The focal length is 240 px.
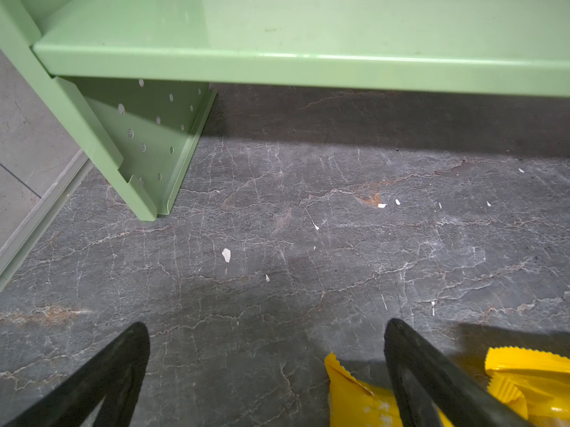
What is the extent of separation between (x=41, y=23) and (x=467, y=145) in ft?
1.048

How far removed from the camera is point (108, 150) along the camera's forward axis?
0.124 metres

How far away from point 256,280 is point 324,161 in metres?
0.124

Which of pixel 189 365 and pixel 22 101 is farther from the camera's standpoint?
pixel 22 101

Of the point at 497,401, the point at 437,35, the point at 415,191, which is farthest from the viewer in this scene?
the point at 415,191

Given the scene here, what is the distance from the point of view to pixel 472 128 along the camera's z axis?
26.1 cm

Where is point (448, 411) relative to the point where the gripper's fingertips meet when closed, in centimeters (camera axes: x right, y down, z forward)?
(5.1, 0.3, -2.7)

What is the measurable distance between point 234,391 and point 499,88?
0.173 metres

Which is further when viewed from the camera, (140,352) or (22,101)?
(22,101)

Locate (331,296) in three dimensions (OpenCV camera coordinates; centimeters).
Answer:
(3.0, 5.1, 16.3)

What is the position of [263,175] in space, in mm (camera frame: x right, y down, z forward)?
(-20, -33, 218)

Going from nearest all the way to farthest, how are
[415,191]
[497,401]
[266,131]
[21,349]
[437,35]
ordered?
[497,401], [437,35], [21,349], [415,191], [266,131]

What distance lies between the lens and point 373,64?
8.3cm

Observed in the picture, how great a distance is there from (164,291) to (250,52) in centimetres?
14.7

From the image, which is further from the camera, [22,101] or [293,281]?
[22,101]

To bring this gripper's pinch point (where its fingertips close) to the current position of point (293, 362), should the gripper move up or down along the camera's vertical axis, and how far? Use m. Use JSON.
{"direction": "down", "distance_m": 0.033}

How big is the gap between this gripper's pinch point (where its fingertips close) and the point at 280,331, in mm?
58

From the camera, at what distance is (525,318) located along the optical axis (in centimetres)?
16.2

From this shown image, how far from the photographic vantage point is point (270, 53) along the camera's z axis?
3.21 inches

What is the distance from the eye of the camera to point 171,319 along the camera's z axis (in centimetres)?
15.1

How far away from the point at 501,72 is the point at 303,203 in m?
0.137

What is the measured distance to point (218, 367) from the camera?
0.139 metres

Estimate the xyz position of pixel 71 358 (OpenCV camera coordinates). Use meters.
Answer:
(-0.128, 0.081, 0.136)

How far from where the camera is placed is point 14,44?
0.079 metres

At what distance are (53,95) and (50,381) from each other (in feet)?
0.480

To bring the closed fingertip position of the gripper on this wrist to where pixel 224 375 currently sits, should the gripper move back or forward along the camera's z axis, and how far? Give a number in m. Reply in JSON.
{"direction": "forward", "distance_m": 0.040}

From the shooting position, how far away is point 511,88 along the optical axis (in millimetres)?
87
